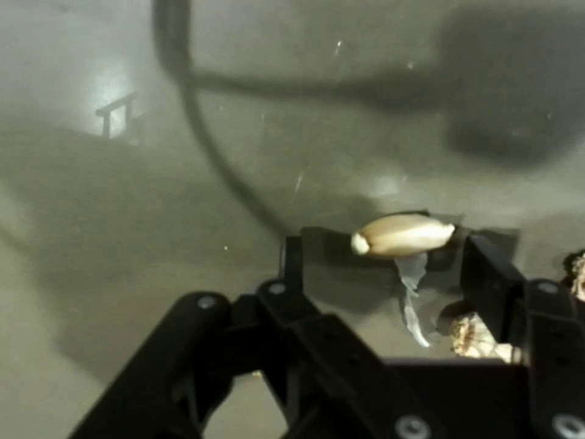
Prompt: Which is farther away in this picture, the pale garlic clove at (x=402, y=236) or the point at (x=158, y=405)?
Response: the pale garlic clove at (x=402, y=236)

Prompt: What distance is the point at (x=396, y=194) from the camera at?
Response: around 164 mm

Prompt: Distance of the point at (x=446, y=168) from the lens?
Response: around 158 mm

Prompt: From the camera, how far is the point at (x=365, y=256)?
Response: around 174 mm

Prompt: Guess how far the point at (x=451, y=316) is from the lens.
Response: around 185 mm

